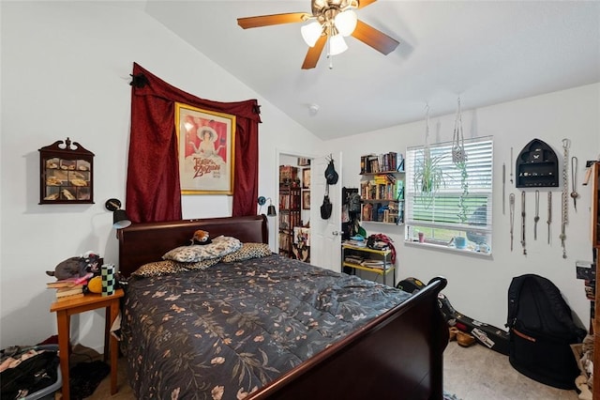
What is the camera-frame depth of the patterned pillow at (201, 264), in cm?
240.4
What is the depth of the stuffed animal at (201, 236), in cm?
266.6
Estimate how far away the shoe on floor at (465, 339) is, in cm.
256.0
